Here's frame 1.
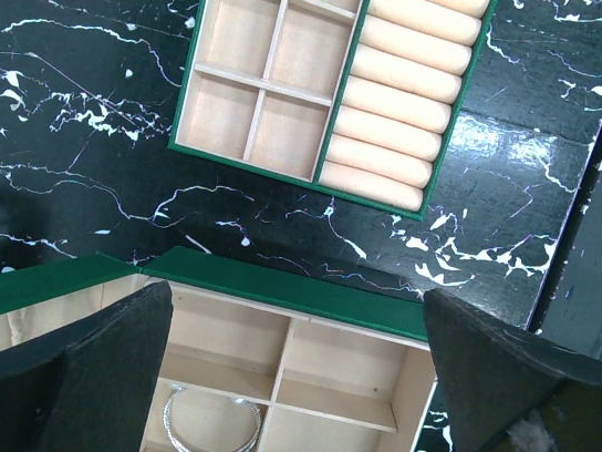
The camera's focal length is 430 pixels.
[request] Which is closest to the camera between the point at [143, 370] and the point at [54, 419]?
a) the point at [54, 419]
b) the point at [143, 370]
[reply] a
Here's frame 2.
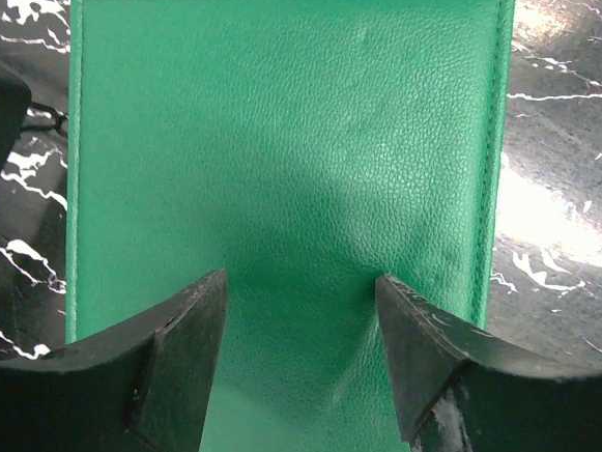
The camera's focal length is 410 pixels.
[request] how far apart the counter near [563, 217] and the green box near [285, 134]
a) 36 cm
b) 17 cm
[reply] b
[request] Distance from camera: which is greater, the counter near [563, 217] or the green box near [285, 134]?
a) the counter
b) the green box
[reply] a
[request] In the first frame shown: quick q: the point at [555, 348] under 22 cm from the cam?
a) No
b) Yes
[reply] b
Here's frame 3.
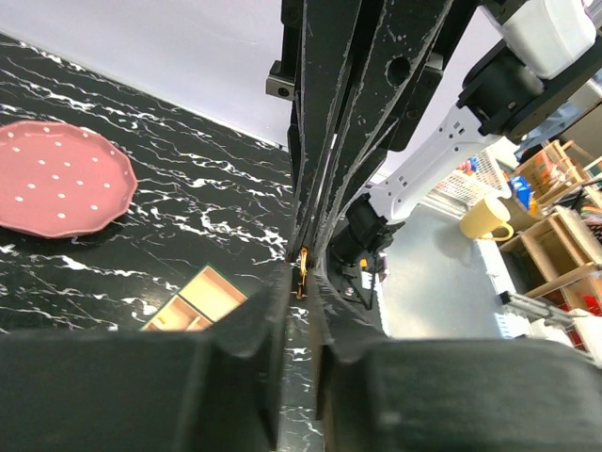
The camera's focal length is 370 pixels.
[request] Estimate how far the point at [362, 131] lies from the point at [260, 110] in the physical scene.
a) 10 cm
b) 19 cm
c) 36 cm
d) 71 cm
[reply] d
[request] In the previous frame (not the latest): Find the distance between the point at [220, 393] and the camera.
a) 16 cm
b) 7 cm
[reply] a
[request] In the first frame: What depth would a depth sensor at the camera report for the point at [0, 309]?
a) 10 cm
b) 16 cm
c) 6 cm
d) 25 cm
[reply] b
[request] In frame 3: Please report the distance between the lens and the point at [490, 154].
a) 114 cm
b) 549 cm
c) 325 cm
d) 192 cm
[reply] a
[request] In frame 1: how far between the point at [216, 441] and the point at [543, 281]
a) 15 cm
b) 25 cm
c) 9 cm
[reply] b
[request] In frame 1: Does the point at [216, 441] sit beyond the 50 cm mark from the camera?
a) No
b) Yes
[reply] a
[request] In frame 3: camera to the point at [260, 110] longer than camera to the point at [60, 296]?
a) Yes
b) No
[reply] a
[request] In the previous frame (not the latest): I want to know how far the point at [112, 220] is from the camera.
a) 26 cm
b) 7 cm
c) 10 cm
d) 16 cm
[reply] d
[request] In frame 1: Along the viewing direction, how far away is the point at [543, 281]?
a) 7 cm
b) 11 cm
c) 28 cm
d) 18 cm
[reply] c
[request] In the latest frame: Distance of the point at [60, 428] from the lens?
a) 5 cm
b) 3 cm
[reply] b
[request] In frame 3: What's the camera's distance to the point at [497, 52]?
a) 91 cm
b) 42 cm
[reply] b
